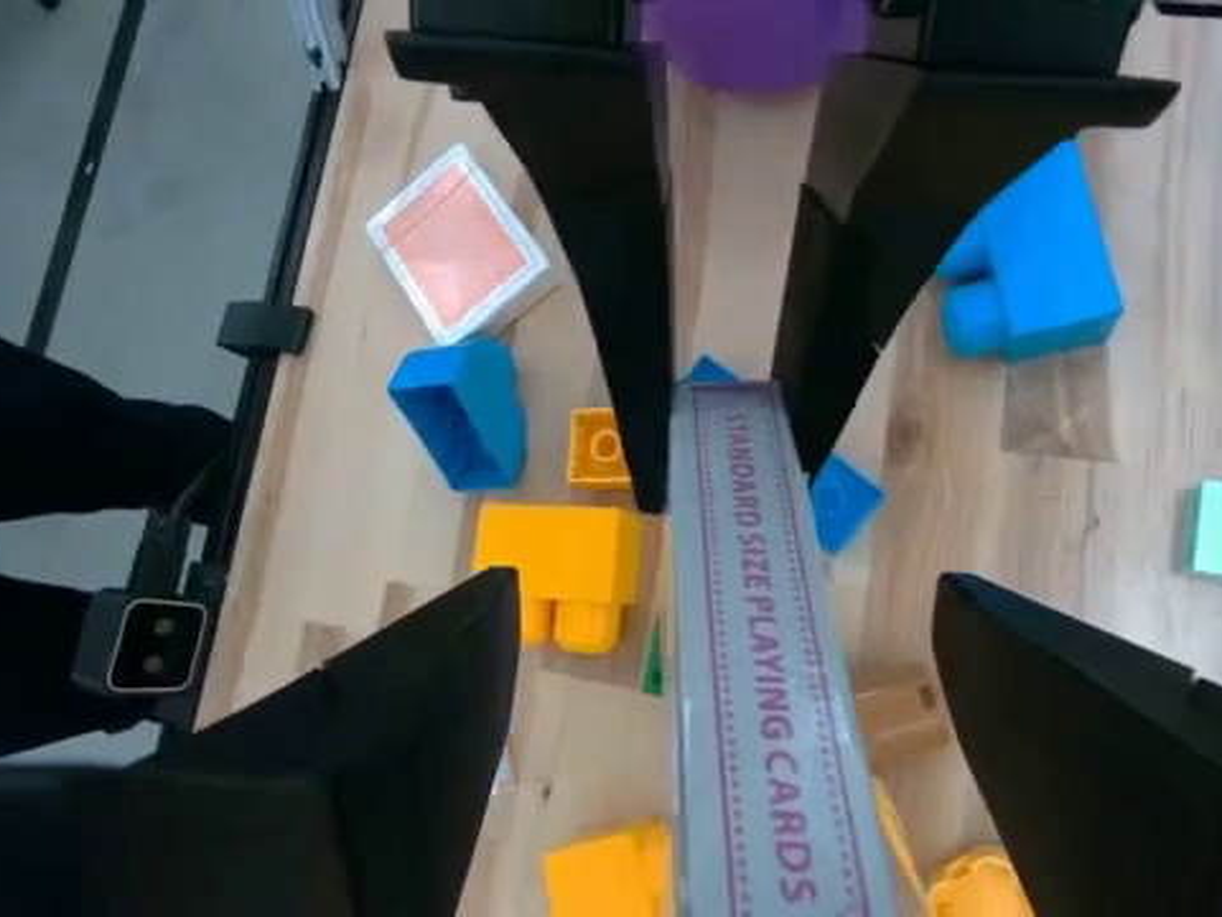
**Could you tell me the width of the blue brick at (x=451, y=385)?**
4.9 cm

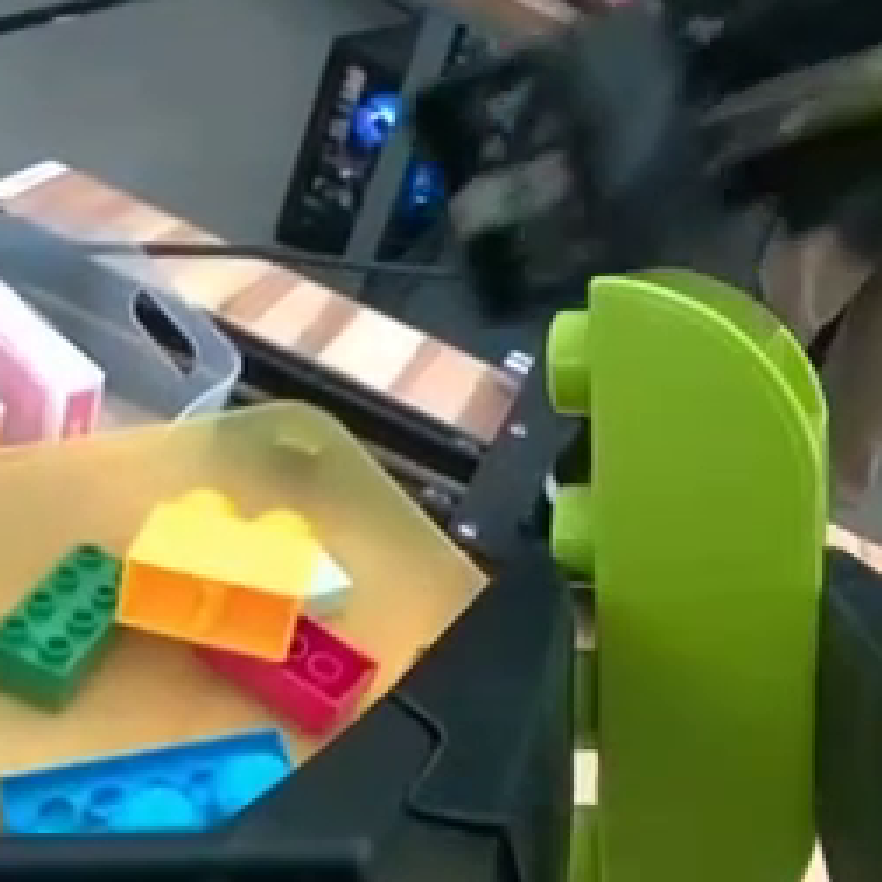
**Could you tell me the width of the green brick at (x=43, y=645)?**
3.5 cm

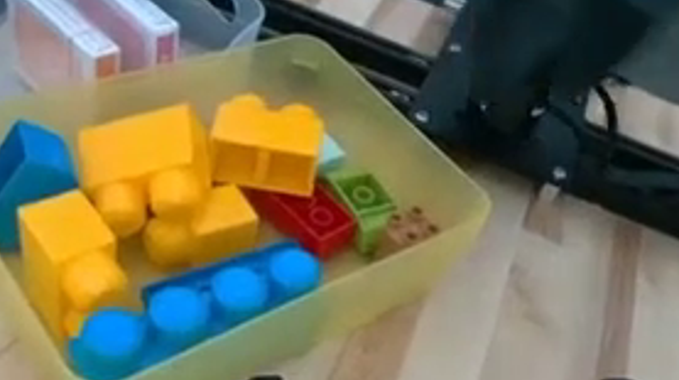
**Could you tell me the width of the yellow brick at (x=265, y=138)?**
6.2 cm

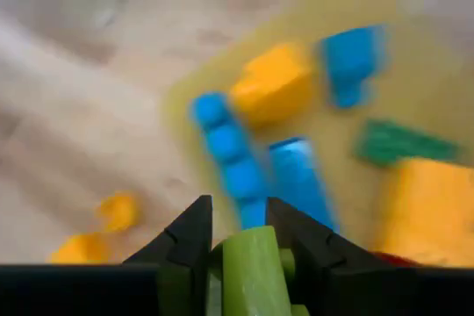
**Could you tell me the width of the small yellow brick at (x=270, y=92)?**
6.1 cm

